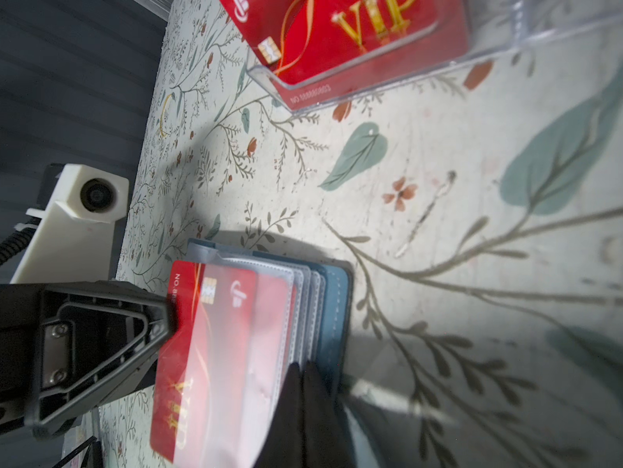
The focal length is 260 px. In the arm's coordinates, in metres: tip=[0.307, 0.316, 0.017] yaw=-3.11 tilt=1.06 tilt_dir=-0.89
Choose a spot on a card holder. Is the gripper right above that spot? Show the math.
Card holder: at (335, 308)
Where the gripper would land: (320, 374)
Gap right in the image ≈ 0.014 m
Gap up in the image ≈ 0.023 m
Image right, in the arm's axes = (cos(yaw), sin(yaw)) = (cos(-3.11), sin(-3.11)) = (-1.000, -0.032)
Image up, in the arm's axes = (-sin(yaw), cos(yaw)) = (0.032, -1.000)
Move = gap right × image right + gap up × image up = 0.014 × (-1.000, -0.032) + 0.023 × (0.032, -1.000) = (-0.013, -0.023) m
Goal = tip + move = (0.307, 0.316) + (-0.013, -0.023) = (0.294, 0.293) m
Distance to move = √((-0.013)² + (-0.023)²) = 0.026 m
Lined up (within 0.02 m)? 0.026 ≥ 0.02, so no
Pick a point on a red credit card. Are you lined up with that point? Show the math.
Red credit card: at (195, 344)
Where the gripper would land: (320, 374)
Gap right in the image ≈ -0.054 m
Gap up in the image ≈ 0.010 m
Image right, in the arm's axes = (cos(yaw), sin(yaw)) = (cos(-3.11), sin(-3.11)) = (-1.000, -0.032)
Image up, in the arm's axes = (-sin(yaw), cos(yaw)) = (0.032, -1.000)
Move = gap right × image right + gap up × image up = -0.054 × (-1.000, -0.032) + 0.010 × (0.032, -1.000) = (0.054, -0.008) m
Goal = tip + move = (0.307, 0.316) + (0.054, -0.008) = (0.361, 0.308) m
Distance to move = √(0.054² + (-0.008)²) = 0.055 m
Lined up (within 0.02 m)? 0.055 ≥ 0.02, so no
